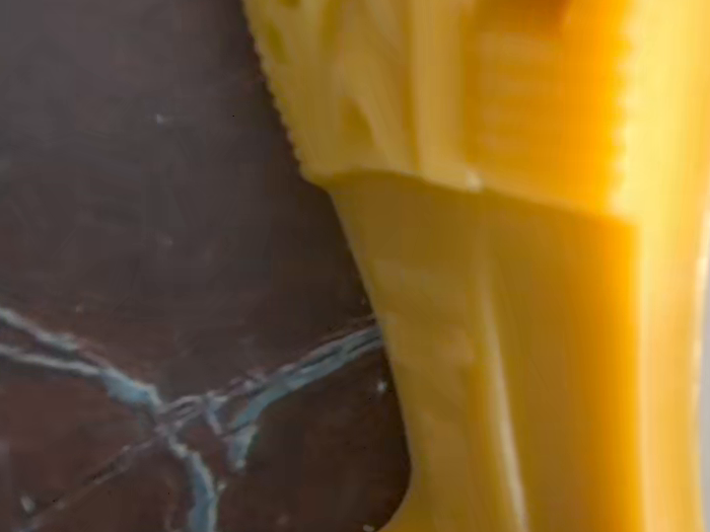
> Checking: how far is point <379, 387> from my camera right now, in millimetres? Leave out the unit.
121
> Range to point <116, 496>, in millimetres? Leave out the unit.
112
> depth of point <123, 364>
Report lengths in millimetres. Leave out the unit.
112
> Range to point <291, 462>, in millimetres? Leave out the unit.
118
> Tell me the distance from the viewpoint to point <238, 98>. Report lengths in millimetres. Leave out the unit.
114
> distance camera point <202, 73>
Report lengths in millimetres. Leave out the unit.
113
